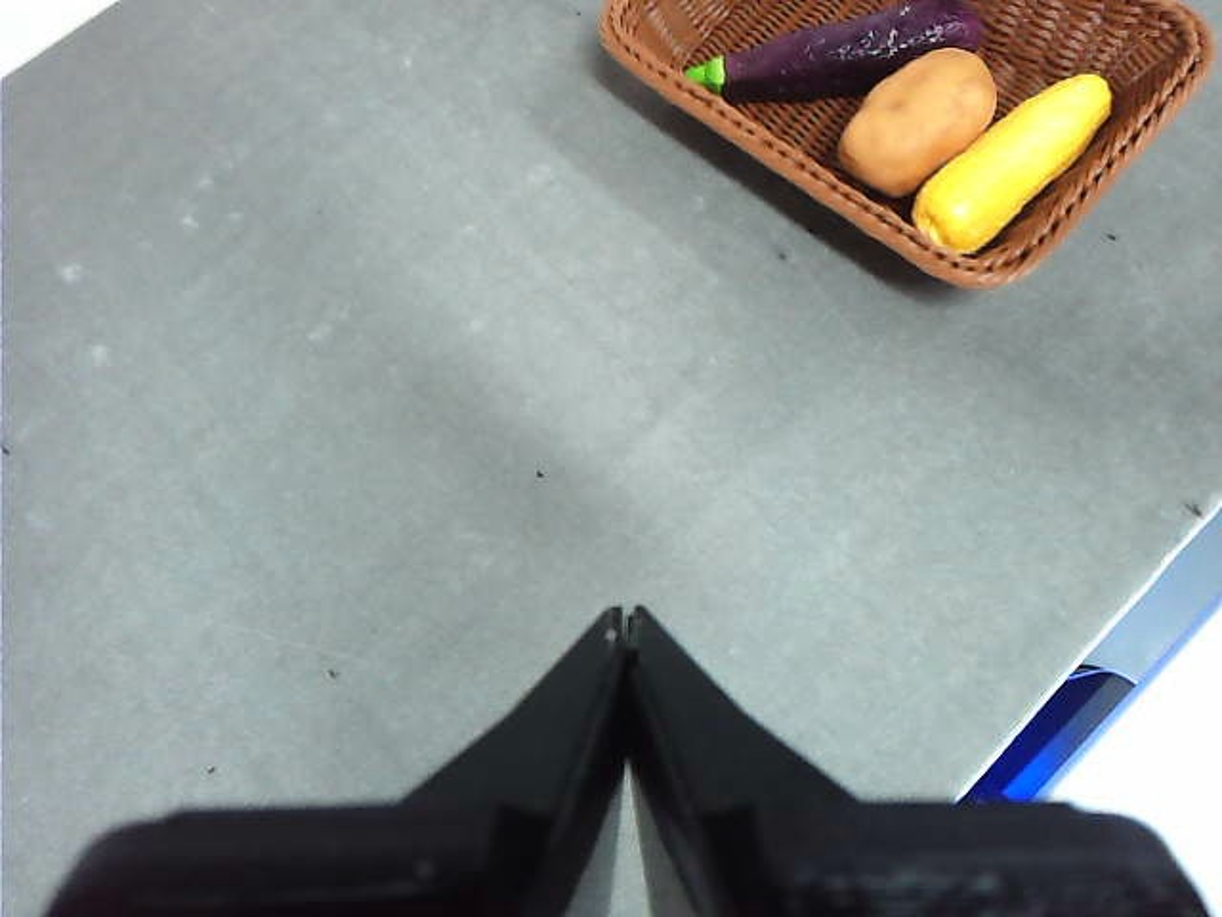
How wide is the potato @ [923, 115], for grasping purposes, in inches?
It measures about 2.3 in.
